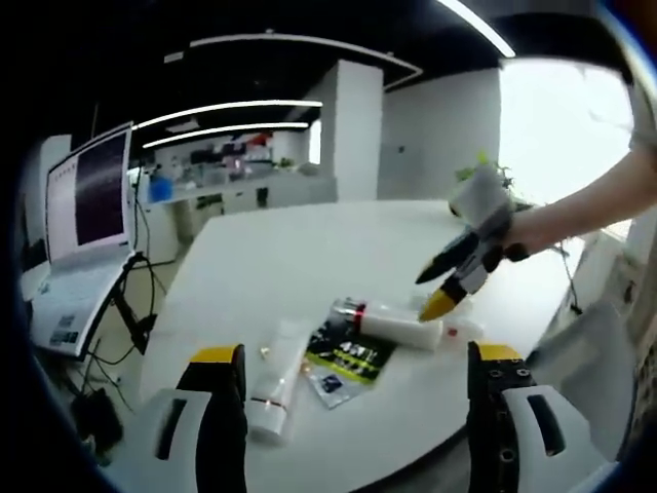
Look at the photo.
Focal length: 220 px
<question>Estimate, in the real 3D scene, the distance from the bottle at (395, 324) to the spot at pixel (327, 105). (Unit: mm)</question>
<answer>About 3138 millimeters.</answer>
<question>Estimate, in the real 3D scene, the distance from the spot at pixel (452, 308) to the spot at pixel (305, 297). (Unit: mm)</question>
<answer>About 270 millimeters.</answer>
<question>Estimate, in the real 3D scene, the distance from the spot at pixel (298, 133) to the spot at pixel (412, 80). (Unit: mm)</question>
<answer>About 3313 millimeters.</answer>
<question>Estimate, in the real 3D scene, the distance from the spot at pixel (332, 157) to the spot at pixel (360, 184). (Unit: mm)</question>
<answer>About 570 millimeters.</answer>
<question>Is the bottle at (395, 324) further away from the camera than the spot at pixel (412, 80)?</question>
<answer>No.</answer>
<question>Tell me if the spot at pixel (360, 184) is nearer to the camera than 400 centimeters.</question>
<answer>Yes.</answer>
